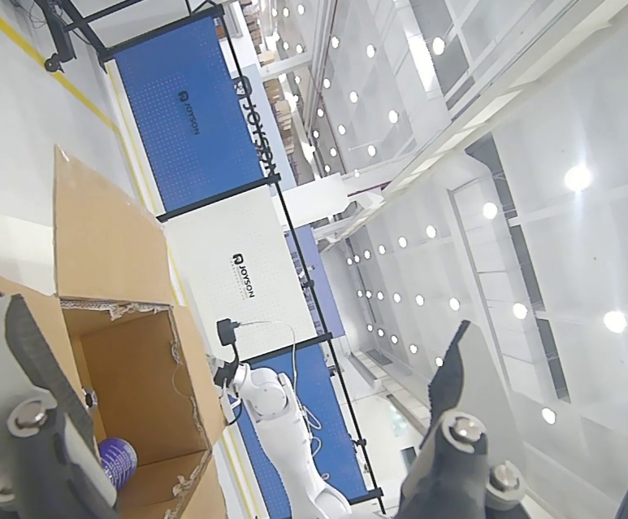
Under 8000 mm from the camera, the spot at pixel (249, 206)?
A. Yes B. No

A

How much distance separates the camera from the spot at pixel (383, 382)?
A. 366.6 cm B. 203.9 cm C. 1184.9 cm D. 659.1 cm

D

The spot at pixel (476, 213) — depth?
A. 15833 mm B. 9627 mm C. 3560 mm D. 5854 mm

D

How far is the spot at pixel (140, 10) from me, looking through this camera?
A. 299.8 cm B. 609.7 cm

A

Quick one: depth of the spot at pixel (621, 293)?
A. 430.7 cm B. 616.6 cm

A

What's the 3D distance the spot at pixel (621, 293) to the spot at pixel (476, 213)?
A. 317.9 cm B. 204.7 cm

B

